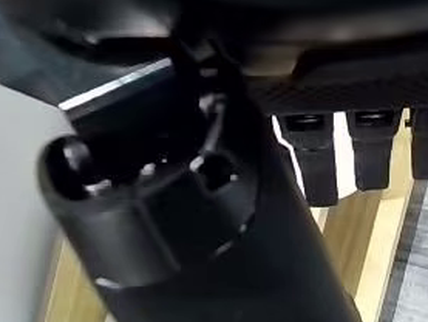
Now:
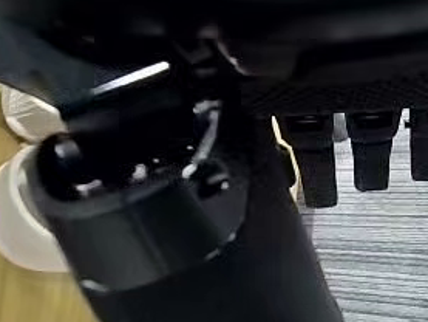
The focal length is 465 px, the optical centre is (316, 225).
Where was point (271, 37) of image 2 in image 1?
on the gripper
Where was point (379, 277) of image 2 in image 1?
out of view
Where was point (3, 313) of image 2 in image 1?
hidden
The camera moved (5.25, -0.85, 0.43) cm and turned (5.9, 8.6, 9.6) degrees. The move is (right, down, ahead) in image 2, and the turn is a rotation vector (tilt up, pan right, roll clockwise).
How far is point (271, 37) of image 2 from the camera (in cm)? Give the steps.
In image 1: it moves with the camera, so can't triangulate
Depth by eye ~ 5.3 cm
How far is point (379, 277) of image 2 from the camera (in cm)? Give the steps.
In image 1: out of view, so can't triangulate
Depth by eye ~ 58.6 cm
